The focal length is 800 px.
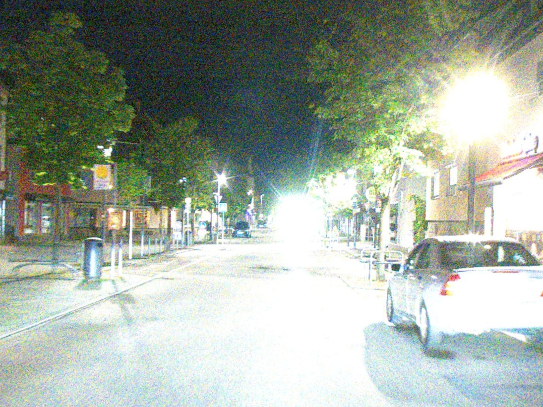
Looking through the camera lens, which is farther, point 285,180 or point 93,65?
point 285,180

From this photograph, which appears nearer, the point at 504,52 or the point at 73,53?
the point at 73,53

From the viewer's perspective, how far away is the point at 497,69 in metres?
27.4

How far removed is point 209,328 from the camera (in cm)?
1182

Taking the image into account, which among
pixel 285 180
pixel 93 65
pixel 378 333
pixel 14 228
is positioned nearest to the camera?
pixel 378 333

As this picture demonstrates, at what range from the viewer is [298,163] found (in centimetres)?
7417

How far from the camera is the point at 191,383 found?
7.74 meters

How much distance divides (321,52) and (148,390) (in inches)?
630

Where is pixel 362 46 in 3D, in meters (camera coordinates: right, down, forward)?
(2.59, -4.23, 22.84)

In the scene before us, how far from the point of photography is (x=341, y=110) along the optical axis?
22.8 meters

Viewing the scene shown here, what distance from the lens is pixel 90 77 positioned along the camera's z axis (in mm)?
24016

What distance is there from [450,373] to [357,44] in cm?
1544

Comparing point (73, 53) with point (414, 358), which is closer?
point (414, 358)

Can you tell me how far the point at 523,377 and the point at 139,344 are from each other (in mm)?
4661

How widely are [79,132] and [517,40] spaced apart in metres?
13.2

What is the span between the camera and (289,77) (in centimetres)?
2187

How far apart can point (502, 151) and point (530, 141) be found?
3229mm

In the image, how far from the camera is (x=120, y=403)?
6.84 metres

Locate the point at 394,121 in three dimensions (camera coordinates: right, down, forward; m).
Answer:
(3.59, -2.29, 23.47)

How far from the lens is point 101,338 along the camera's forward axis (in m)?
10.7

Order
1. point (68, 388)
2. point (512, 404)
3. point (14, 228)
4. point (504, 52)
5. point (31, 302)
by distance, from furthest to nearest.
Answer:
point (14, 228) → point (504, 52) → point (31, 302) → point (68, 388) → point (512, 404)

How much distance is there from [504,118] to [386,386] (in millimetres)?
20310

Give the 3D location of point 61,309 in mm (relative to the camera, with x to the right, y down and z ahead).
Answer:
(-3689, 1781, 14045)
